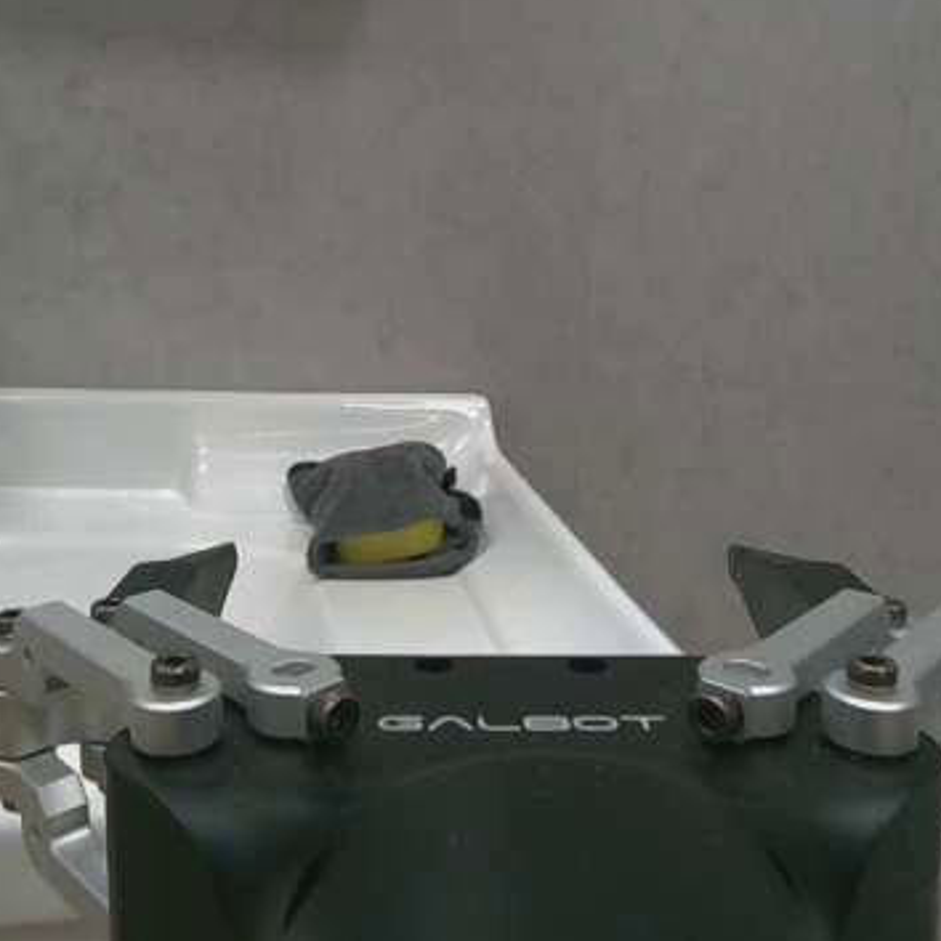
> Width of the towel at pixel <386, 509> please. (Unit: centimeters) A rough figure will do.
11
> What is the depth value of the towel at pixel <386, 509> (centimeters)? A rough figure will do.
62
